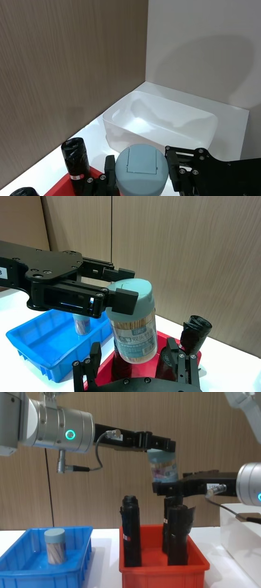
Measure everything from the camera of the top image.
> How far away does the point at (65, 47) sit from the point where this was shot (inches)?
About 20.2 inches
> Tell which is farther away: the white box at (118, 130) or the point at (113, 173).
The white box at (118, 130)
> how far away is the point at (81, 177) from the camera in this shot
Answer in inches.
About 15.4 inches
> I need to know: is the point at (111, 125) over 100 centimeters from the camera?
No
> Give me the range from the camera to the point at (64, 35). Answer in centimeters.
About 49.9 centimeters
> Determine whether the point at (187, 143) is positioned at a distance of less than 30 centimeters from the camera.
No
